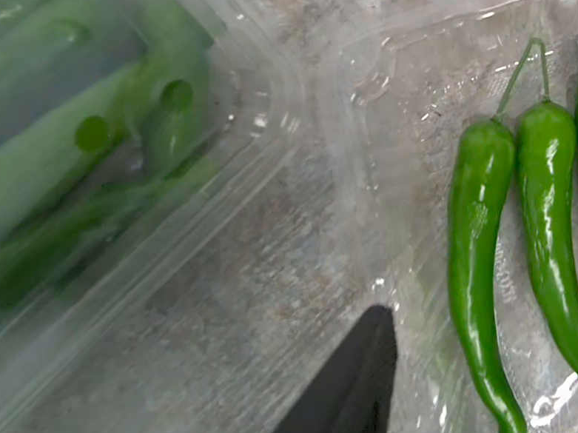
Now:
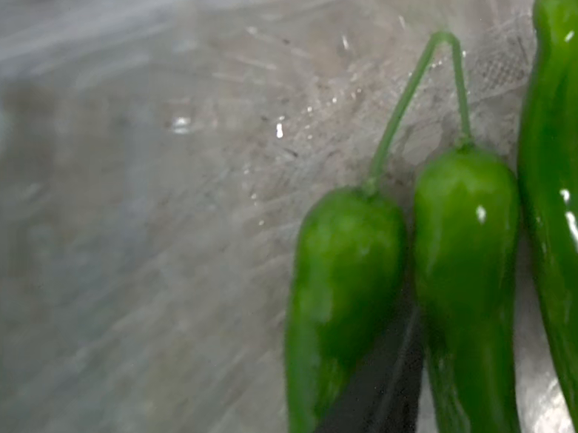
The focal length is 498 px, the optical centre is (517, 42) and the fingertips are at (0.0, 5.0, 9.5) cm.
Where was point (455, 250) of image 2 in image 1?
[545, 153]
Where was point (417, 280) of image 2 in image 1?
[517, 173]
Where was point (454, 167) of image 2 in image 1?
[543, 108]
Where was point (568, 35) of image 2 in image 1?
out of view
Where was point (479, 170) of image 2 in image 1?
[556, 111]
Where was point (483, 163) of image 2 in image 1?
[557, 109]
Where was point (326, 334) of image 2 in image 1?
[480, 191]
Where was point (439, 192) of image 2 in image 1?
[536, 120]
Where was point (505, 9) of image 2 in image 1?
[559, 32]
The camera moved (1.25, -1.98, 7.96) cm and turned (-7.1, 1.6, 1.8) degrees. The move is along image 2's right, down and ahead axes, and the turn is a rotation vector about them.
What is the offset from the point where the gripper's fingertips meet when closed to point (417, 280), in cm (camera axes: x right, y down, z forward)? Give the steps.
Match in image 1: (517, 173)
Lens distortion: small
Corrected for the turn = (517, 173) rotated by (7.1, -1.6, -1.8) degrees = (506, 109)
Disparity in y = 109 - 280 = -171 px
Pixels from centre = 109 - 42 = 67 px
Depth = (focal length * move down - pixels from centre * move ahead) / disparity = (498 * (-1.98) - 67 * 7.96) / (-171) = (-986.04 - 533.32) / (-171) = -1519.36 / (-171) = 8.9 cm
Right of the camera ≈ -1.8 cm
Down from the camera ≈ 4.0 cm
From the fingertips = (right, down, depth) - fingertips = (-1.8, 4.0, 8.9) - (0.0, 5.0, 9.5) = (-1.8, -1.0, -0.6) cm
Between the fingers? maybe
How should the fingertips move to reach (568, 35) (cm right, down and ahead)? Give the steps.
Match in image 1: out of view, so can't triangulate
Depth by eye ≈ 10.1 cm
Right of the camera = (x - centre x) * depth / focal length = (568 - 517) * 10.1 / 498 = 1.0 cm
Down from the camera = (y - centre y) * depth / focal length = (35 - 42) * 10.1 / 498 = -0.1 cm
From the fingertips = (right, down, depth) - fingertips = (1.0, -0.1, 10.1) - (0.0, 5.0, 9.5) = (1.0, -5.1, 0.6) cm
Between the fingers? no
